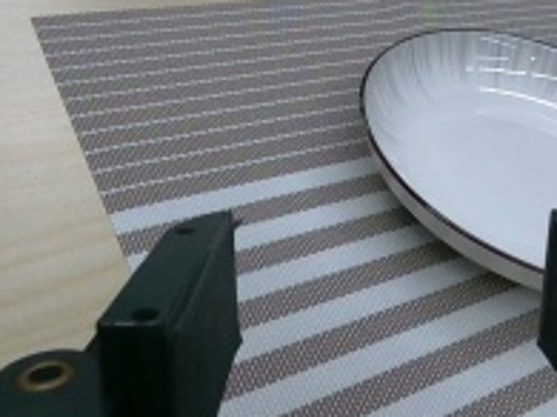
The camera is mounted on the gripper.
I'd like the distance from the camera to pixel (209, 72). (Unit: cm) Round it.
33 cm
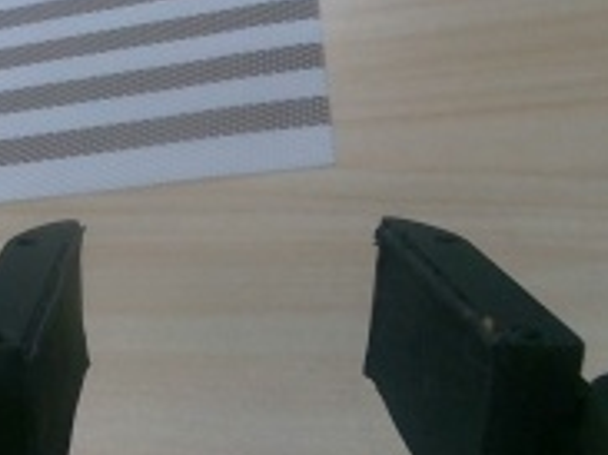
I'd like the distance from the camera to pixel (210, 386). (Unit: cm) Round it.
17 cm
